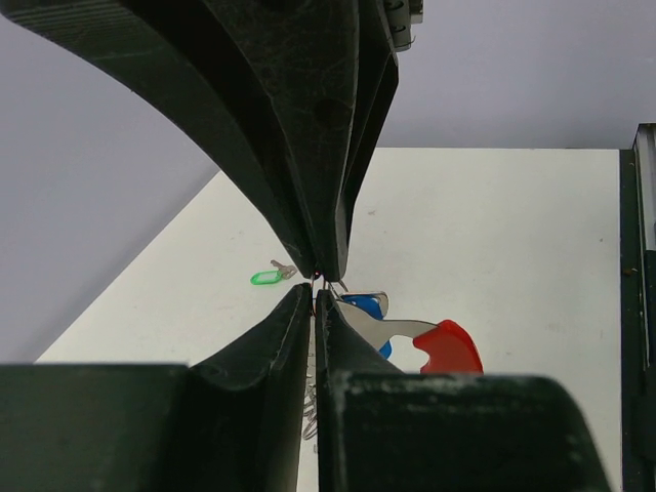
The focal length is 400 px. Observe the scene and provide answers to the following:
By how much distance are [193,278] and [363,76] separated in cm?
55.9

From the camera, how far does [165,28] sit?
0.067 meters

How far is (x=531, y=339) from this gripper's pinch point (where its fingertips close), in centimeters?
34.5

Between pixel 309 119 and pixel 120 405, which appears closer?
pixel 120 405

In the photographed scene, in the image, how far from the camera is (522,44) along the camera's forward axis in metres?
0.582

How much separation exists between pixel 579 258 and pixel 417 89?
393 mm

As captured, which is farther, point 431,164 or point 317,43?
point 431,164

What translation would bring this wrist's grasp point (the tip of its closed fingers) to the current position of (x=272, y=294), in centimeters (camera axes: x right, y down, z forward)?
(-6.9, 4.3, 40.4)

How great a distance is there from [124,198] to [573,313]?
0.684m

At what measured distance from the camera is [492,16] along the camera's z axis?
22.52 inches

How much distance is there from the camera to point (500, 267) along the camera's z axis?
485mm

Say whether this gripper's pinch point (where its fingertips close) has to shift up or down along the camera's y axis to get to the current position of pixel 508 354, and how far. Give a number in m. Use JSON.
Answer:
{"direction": "down", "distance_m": 0.087}

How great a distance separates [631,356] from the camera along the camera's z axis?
0.374 metres

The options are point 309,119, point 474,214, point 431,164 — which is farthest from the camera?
point 431,164

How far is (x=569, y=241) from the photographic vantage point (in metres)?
0.484

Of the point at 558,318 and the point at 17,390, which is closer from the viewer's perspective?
the point at 17,390

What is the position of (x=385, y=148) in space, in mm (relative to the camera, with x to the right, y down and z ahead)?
(111, -189, 743)

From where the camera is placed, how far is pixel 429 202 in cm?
60.3

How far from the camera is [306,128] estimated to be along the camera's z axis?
0.092 meters

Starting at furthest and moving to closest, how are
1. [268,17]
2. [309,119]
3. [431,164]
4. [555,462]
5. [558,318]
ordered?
[431,164] → [558,318] → [309,119] → [268,17] → [555,462]

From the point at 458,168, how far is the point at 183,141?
516 millimetres

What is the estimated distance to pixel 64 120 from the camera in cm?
59.1

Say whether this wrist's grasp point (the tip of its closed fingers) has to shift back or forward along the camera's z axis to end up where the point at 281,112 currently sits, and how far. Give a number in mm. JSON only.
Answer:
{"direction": "back", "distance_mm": 62}

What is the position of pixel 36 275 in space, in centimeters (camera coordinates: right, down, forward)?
(-42.7, 3.6, 58.8)

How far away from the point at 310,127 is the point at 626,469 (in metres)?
0.386

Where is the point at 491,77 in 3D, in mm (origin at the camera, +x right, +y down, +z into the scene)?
(261, -273, 630)

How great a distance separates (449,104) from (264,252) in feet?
1.324
